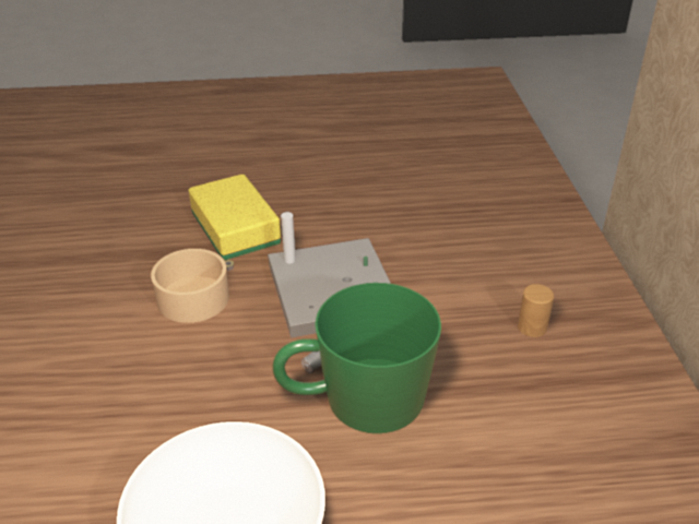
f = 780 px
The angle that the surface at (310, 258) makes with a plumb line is 90°.
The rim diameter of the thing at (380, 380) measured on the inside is 9.1 cm.
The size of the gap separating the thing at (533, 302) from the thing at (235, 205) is 25.4 cm.
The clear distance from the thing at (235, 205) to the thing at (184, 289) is 2.8 cm.
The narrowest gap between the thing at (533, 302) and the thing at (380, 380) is 10.7 cm.
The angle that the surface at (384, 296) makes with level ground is 85°.
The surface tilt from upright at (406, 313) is 6°.
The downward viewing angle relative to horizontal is 38°.
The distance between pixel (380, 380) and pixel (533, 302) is 18.1 cm.
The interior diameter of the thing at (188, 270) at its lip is 6.1 cm.
